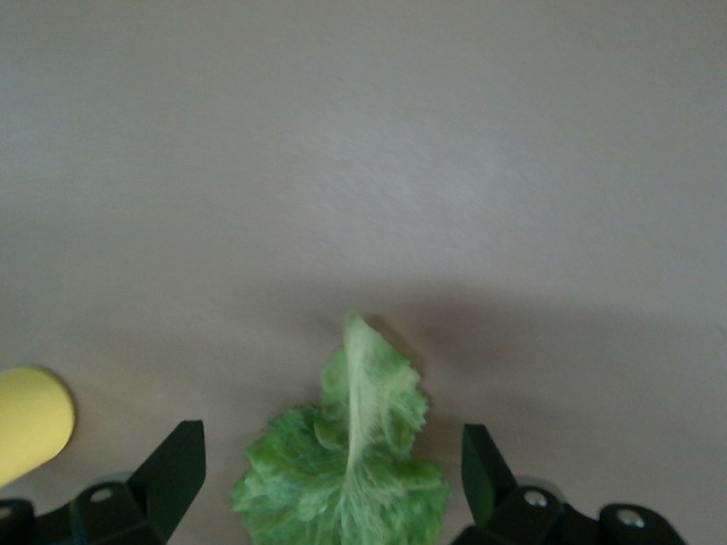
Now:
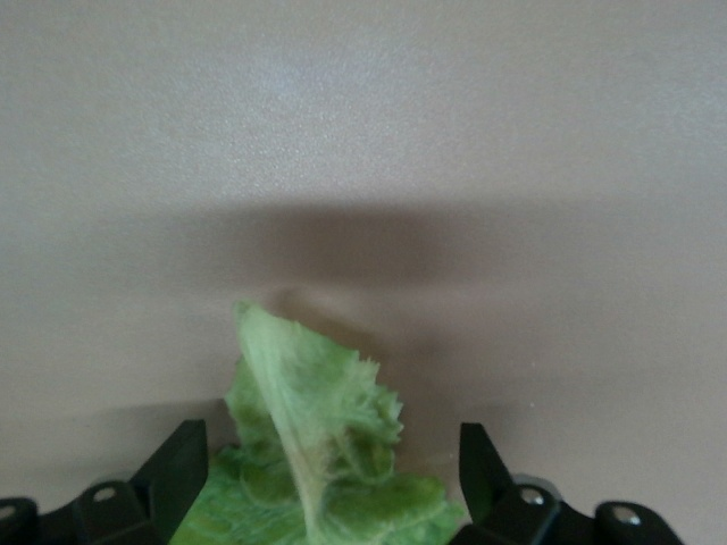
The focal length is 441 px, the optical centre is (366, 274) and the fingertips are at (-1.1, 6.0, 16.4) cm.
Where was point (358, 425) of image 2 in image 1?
[397, 410]
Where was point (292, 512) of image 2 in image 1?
[339, 458]
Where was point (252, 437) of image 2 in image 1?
[328, 401]
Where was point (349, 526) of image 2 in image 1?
[374, 475]
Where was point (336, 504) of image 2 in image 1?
[369, 459]
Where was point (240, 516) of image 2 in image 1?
[305, 451]
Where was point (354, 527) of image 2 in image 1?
[377, 477]
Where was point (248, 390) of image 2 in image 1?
[336, 369]
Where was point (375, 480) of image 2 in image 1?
[398, 450]
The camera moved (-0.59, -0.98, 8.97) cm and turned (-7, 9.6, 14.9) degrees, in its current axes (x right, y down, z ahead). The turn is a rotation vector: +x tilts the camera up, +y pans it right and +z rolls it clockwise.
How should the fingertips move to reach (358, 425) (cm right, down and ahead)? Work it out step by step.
Match in image 1: (397, 410)
Lens distortion: small
Without the rotation = (397, 410) rotated by (7, -9.6, -14.9) degrees = (350, 350)
Parallax in y = 350 - 425 = -75 px
Pixels from centre = 350 - 274 = 76 px
Depth = (focal length · move down - pixels from centre · move ahead) / parallax = (441 · (-0.98) - 76 · 8.97) / (-75) = (-432.18 - 681.72) / (-75) = -1113.9 / (-75) = 14.9 cm
Right of the camera = (x - centre x) · depth / focal length = (358 - 366) · 14.9 / 441 = -0.3 cm
Down from the camera = (y - centre y) · depth / focal length = (425 - 274) · 14.9 / 441 = 5.1 cm
From the fingertips = (right, down, depth) - fingertips = (-0.3, 5.1, 14.9) - (-1.1, 6.0, 16.4) = (0.8, -0.9, -1.5) cm
Would closing now pinch that exact spot? maybe
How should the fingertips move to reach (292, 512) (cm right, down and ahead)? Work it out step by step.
Match in image 1: (339, 458)
Lens distortion: small
Without the rotation = (339, 458) rotated by (7, -9.6, -14.9) degrees = (308, 410)
Parallax in y = 410 - 512 = -102 px
Pixels from centre = 410 - 274 = 136 px
Depth = (focal length · move down - pixels from centre · move ahead) / parallax = (441 · (-0.98) - 136 · 8.97) / (-102) = (-432.18 - 1219.92) / (-102) = -1652.1 / (-102) = 16.2 cm
Right of the camera = (x - centre x) · depth / focal length = (292 - 366) · 16.2 / 441 = -2.7 cm
Down from the camera = (y - centre y) · depth / focal length = (512 - 274) · 16.2 / 441 = 8.7 cm
From the fingertips = (right, down, depth) - fingertips = (-2.7, 8.7, 16.2) - (-1.1, 6.0, 16.4) = (-1.6, 2.7, -0.2) cm
Would closing now pinch that exact spot? no
